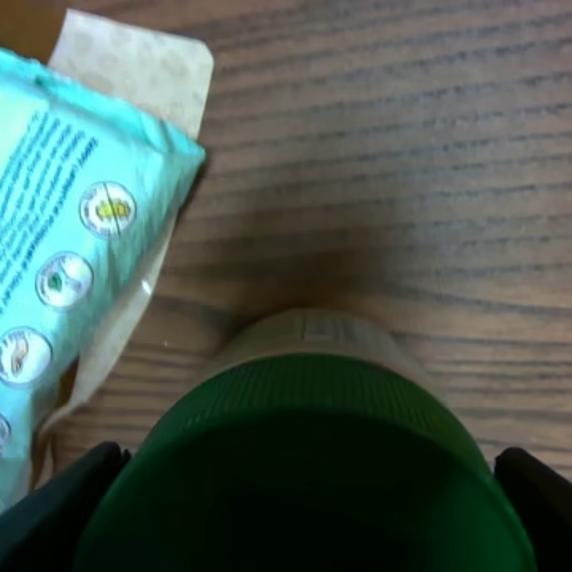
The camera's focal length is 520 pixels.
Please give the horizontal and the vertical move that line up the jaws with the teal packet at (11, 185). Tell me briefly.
7.3 cm left and 4.3 cm up to line up with the teal packet at (11, 185).
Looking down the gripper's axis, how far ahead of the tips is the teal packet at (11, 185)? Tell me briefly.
4.5 cm.
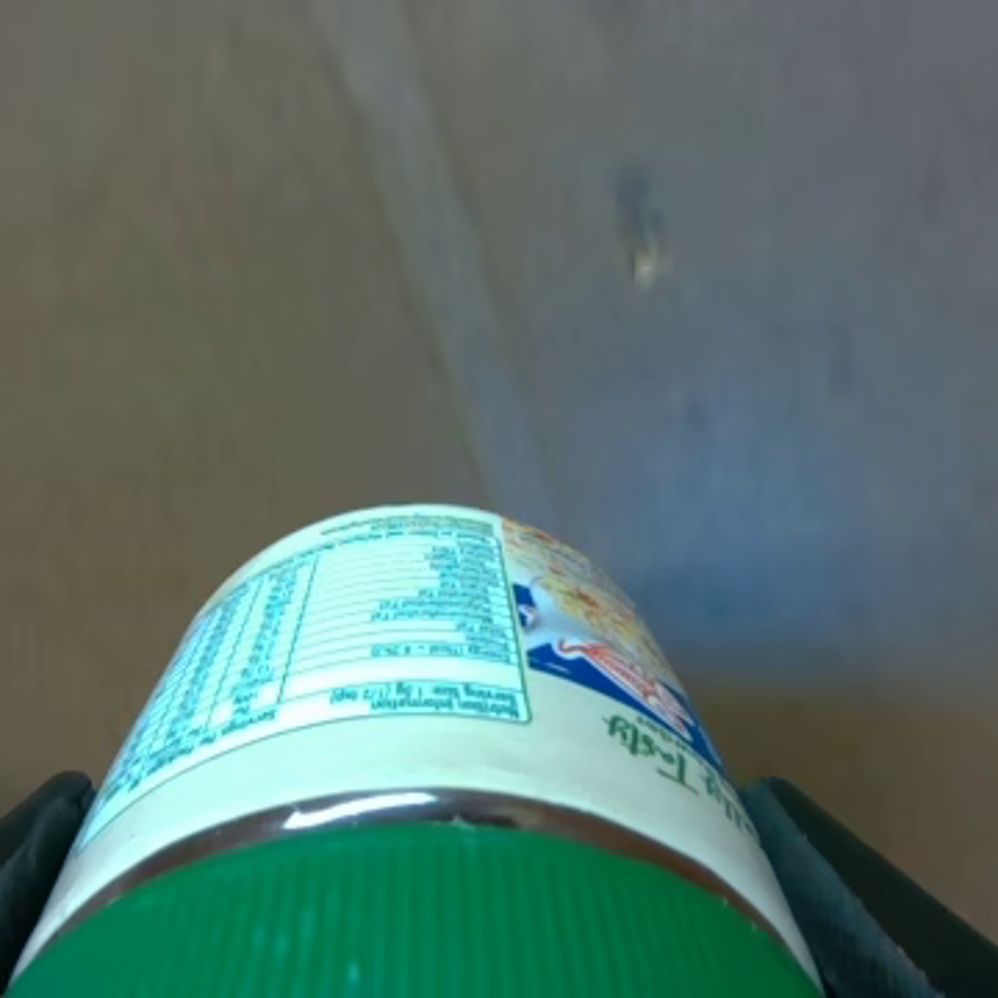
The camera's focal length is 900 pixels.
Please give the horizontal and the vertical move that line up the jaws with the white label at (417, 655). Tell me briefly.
0.3 cm left and 2.5 cm up to line up with the white label at (417, 655).
